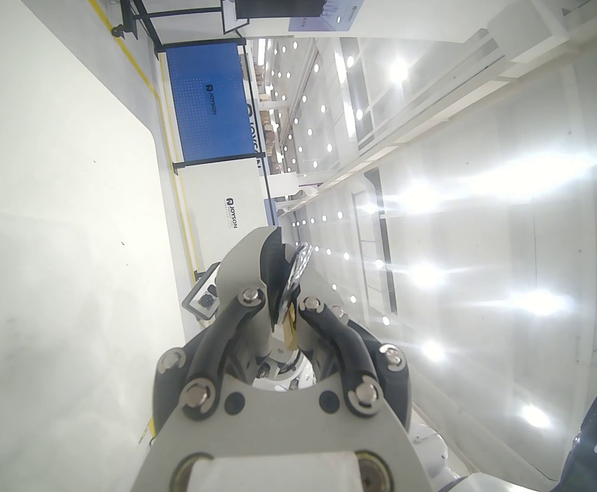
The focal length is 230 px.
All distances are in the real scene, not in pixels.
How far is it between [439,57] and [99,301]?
5591 mm

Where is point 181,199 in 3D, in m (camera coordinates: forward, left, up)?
(2.837, 1.490, 0.597)

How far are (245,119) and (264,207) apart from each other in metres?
1.129

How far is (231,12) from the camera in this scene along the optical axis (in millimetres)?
1995

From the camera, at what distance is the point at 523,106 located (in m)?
3.395

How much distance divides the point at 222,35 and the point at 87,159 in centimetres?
342.2

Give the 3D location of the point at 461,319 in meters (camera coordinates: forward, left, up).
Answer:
(4.280, -3.099, -1.399)

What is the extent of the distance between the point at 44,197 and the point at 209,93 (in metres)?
3.201

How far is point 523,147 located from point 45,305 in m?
5.287

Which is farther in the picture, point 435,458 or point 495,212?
point 495,212

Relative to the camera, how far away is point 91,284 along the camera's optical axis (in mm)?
282

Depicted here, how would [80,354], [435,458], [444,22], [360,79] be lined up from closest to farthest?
[80,354] → [435,458] → [444,22] → [360,79]

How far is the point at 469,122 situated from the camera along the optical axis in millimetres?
4033

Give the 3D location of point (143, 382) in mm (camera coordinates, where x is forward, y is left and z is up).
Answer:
(377, 274, -243)

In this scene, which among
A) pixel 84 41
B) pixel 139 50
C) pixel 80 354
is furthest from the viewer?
pixel 139 50

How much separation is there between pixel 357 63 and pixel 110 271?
265.63 inches

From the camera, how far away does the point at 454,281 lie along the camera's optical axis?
170.18 inches

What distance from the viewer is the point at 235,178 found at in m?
2.887

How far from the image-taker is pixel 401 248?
527.6 cm

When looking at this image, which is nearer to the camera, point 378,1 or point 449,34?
point 378,1

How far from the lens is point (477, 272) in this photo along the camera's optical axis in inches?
156.18

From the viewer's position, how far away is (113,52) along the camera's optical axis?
1593 millimetres
